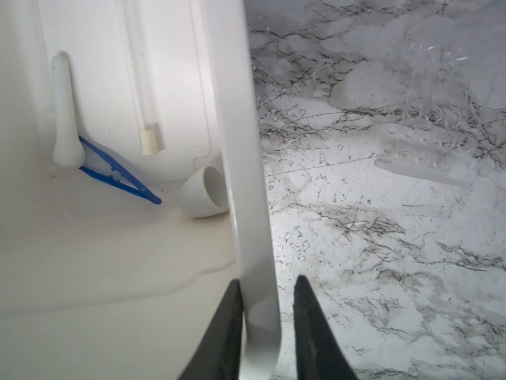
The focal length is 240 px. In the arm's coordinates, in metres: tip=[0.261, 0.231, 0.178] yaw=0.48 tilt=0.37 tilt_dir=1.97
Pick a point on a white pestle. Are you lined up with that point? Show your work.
White pestle: at (68, 150)
Where the gripper would land: (262, 293)
Gap right in the image: about -0.176 m
Gap up in the image: about 0.043 m
Image right, in the arm's axes = (cos(yaw), sin(yaw)) = (cos(0.48), sin(0.48)) = (0.887, 0.462)
Image up, in the arm's axes = (-sin(yaw), cos(yaw)) = (-0.462, 0.887)
Move = gap right * image right + gap up * image up = -0.176 * (0.887, 0.462) + 0.043 * (-0.462, 0.887) = (-0.176, -0.043) m
Goal = tip + move = (0.261, 0.231) + (-0.176, -0.043) = (0.085, 0.188) m
Distance to move = sqrt((-0.176)^2 + (-0.043)^2) = 0.181 m
Lined up (within 0.02 m)? 0.181 >= 0.02, so no
